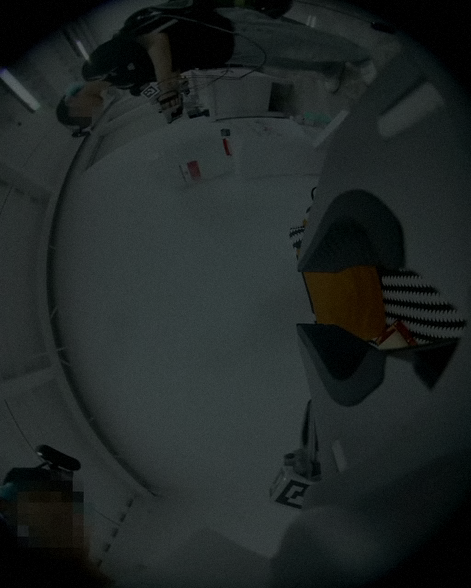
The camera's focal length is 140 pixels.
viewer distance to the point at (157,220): 82.4 cm
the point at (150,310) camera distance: 81.1 cm
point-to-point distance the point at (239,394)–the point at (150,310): 79.3 cm
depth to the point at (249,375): 79.1 cm
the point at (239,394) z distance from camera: 78.7 cm
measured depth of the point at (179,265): 81.7 cm
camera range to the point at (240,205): 81.1 cm
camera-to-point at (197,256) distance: 81.7 cm
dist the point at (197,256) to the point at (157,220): 41.2 cm
